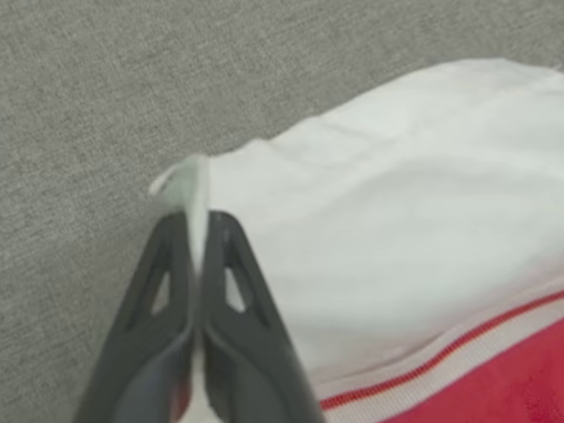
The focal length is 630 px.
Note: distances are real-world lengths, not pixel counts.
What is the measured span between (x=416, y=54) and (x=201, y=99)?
0.08 meters

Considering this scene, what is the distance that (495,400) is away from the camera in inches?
7.68

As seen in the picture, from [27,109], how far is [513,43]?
0.17 m

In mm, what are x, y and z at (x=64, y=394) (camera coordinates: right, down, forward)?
(-61, 52, 171)

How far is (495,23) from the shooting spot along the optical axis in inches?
9.26

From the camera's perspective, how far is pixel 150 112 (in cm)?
19.9

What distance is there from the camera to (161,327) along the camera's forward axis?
7.9cm

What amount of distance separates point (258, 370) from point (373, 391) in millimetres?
111

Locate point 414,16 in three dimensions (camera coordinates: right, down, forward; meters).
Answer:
(0.046, -0.069, 0.229)

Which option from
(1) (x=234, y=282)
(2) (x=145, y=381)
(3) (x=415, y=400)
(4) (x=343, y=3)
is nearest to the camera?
(2) (x=145, y=381)

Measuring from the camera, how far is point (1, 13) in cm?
20.1

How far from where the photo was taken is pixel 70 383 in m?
0.17

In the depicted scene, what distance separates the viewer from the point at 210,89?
20.5 centimetres

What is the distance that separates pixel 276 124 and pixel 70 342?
9.4cm

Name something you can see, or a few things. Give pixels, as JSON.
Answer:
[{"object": "white cloth", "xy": [447, 197]}]

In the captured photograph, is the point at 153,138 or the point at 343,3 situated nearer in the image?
the point at 153,138

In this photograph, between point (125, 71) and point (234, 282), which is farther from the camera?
point (125, 71)

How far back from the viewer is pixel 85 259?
0.18 metres
